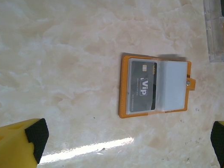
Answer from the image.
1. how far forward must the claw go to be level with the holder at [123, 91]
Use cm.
16.1
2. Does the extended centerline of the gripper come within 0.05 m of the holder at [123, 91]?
nope
